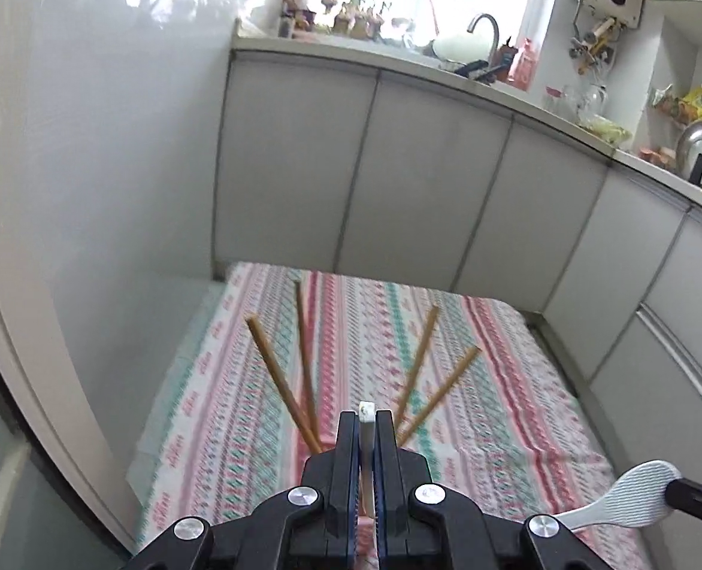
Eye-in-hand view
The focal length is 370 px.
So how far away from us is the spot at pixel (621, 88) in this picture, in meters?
1.159 meters
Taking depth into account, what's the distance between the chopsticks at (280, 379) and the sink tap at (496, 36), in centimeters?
148.0 centimeters
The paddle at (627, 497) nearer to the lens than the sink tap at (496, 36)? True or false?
true
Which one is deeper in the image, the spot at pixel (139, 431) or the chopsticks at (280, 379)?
the spot at pixel (139, 431)
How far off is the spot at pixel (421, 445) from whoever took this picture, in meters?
0.411 meters
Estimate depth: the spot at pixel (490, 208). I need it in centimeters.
107.6 centimeters
